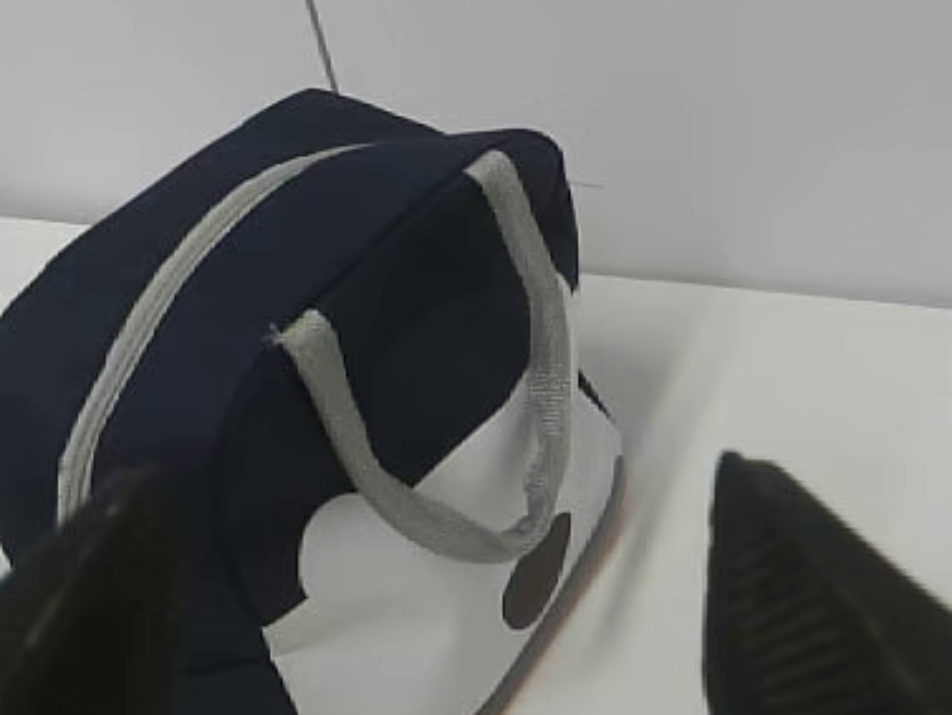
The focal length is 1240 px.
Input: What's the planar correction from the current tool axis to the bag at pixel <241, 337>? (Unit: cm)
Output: left by 5.6, then down by 10.0
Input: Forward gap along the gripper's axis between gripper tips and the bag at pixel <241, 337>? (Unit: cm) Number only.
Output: 24.6
